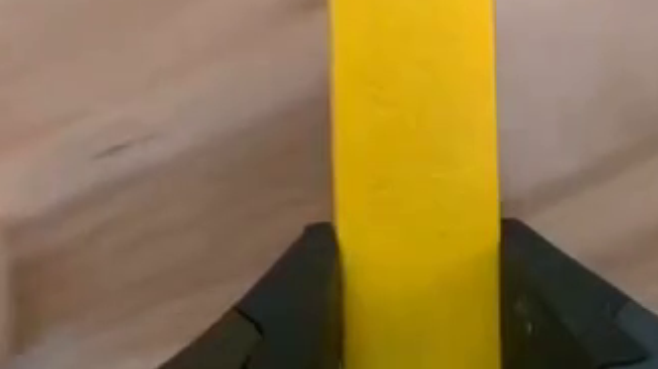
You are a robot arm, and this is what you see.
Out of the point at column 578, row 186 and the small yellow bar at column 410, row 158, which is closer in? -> the small yellow bar at column 410, row 158
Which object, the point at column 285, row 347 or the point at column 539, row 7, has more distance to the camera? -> My answer is the point at column 539, row 7.
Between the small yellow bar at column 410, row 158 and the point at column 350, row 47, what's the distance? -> approx 1.8 centimetres
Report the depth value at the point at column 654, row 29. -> That's 12.0 centimetres.
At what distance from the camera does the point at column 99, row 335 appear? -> I'd estimate 13.2 centimetres.
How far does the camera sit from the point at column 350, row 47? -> Maybe 9.5 centimetres.
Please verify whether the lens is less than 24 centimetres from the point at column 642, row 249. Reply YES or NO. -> YES.
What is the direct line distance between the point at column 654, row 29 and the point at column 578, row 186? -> That's roughly 3.3 centimetres.
